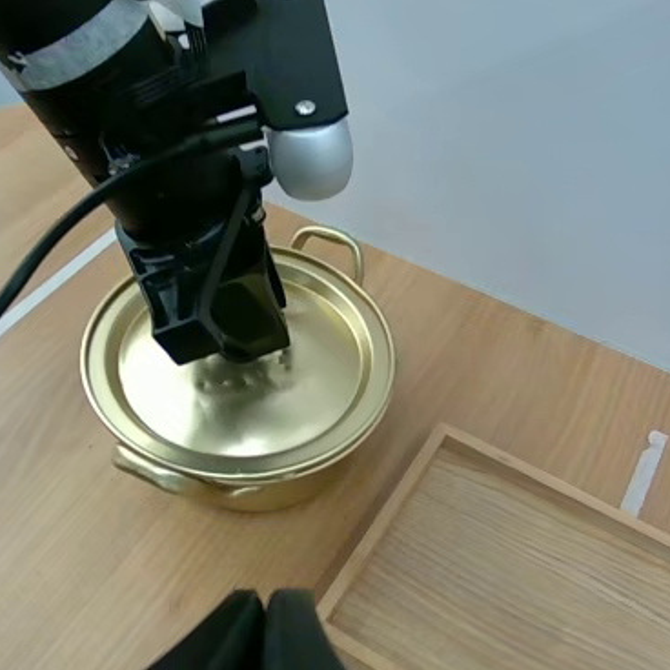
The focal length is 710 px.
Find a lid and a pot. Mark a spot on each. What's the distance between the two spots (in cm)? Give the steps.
Lid: at (324, 359), depth ~ 41.3 cm
Pot: at (244, 477), depth ~ 36.0 cm
Gap across the image ~ 7.6 cm
Depth gap = 41.3 - 36.0 = 5.3 cm
Distance = sqrt(gap across the image**2 + depth gap**2) = sqrt(7.6**2 + 5.3**2) = 9.3 cm
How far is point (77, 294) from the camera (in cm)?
53.2
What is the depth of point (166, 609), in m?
0.395
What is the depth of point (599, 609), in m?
0.398
